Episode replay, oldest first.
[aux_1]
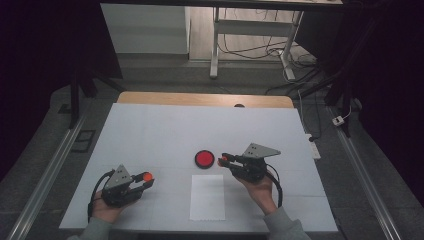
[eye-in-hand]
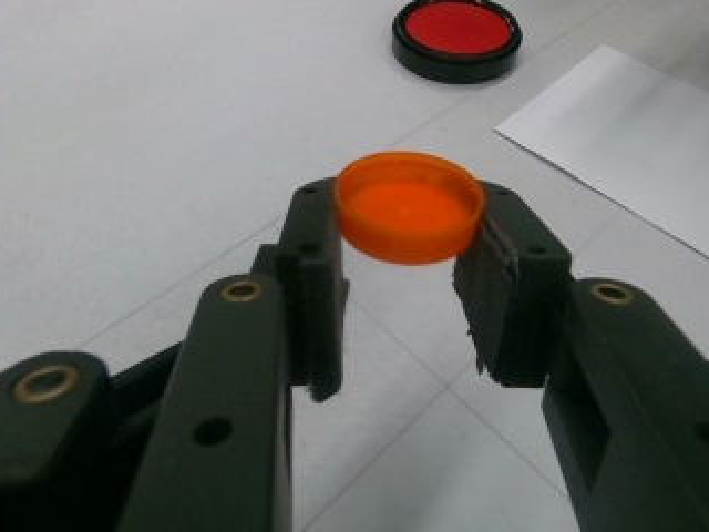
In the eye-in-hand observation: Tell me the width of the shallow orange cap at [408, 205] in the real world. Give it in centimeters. Around 3.1 cm.
